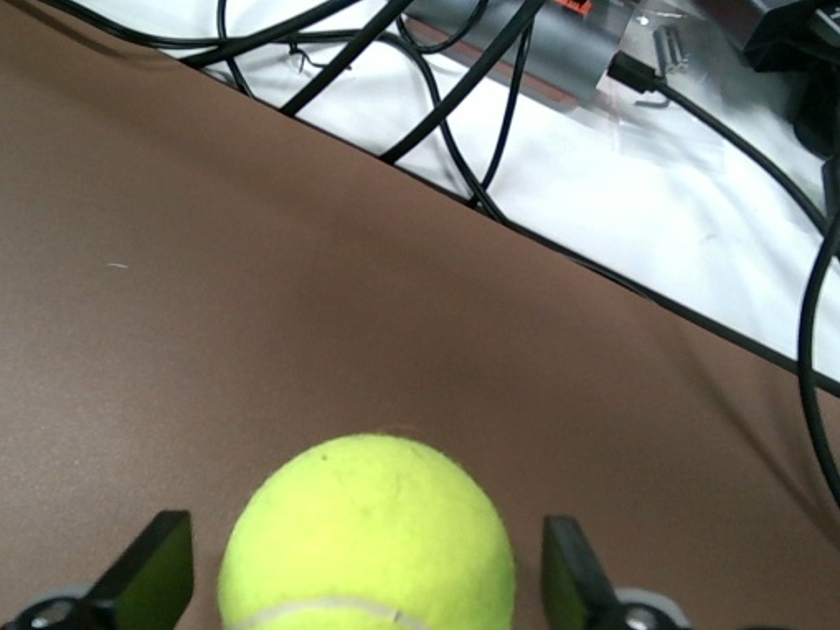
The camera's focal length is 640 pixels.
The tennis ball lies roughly 4 centimetres from the fingertips.
